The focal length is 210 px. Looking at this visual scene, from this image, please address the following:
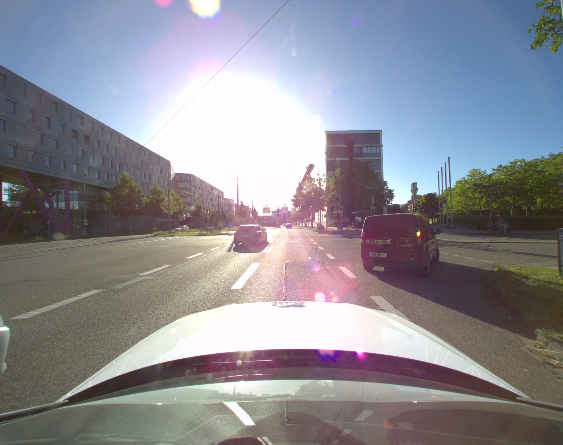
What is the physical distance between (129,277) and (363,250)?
688cm

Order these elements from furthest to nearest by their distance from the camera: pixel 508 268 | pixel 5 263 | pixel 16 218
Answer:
1. pixel 16 218
2. pixel 5 263
3. pixel 508 268

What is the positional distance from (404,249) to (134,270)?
851cm

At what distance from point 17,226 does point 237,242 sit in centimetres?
7000

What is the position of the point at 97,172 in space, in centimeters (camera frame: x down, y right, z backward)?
(-1189, -4657, -5232)

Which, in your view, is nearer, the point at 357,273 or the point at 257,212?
the point at 357,273

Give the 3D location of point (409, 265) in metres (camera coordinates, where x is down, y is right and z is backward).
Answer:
(1.10, 3.13, -5.31)

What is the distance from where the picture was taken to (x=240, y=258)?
356 inches

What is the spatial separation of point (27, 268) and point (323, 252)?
11.7m

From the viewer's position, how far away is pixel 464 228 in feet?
92.4

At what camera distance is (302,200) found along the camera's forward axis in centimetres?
3878

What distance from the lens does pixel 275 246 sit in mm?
13661

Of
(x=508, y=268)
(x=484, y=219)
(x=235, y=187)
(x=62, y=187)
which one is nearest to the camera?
(x=508, y=268)

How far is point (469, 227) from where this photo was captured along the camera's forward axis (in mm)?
25955

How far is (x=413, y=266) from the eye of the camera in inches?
209

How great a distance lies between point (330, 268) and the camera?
7.01 metres

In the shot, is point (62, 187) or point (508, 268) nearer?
point (508, 268)

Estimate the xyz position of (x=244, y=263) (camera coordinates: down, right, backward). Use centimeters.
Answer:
(159, -158, -805)

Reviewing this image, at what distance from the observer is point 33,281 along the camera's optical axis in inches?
232

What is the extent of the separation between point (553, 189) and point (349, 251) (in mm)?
41883

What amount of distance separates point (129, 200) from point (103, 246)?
3694cm

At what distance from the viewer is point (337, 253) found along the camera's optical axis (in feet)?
34.2

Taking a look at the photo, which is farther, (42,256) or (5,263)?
(42,256)
